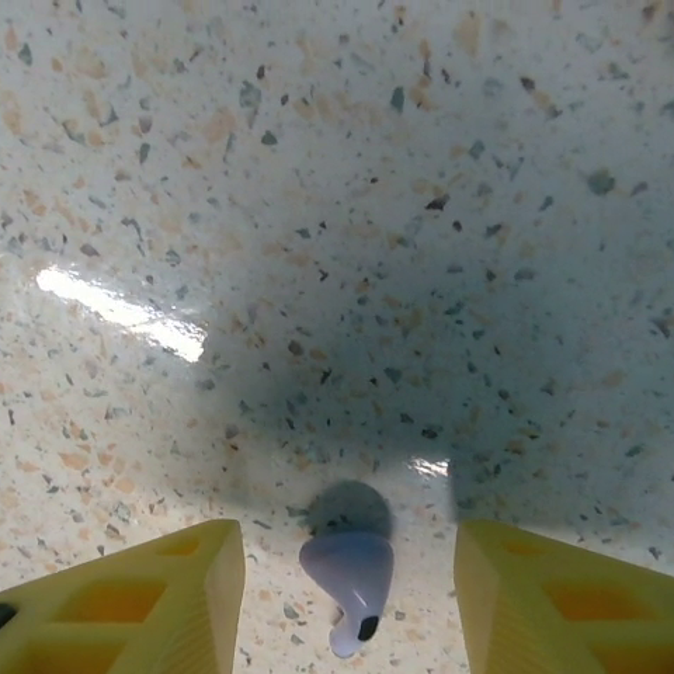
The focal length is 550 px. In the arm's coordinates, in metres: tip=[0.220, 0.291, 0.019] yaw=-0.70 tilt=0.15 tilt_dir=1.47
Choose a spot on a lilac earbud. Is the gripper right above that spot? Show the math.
Lilac earbud: at (347, 569)
Where the gripper would land: (351, 525)
Gap right in the image ≈ 0.000 m
Gap up in the image ≈ -0.006 m
Image right, in the arm's axes = (cos(yaw), sin(yaw)) = (cos(-0.70), sin(-0.70)) = (0.765, -0.644)
Image up, in the arm's axes = (-sin(yaw), cos(yaw)) = (0.644, 0.765)
Move = gap right · image right + gap up · image up = 0.000 · (0.765, -0.644) + (-0.006) · (0.644, 0.765) = (-0.004, -0.005) m
New position = tip + move = (0.220, 0.291) + (-0.004, -0.005) = (0.216, 0.286) m
Distance to move = √((-0.004)² + (-0.005)²) = 0.006 m
Lined up (within 0.02 m)? 0.006 < 0.02, so yes
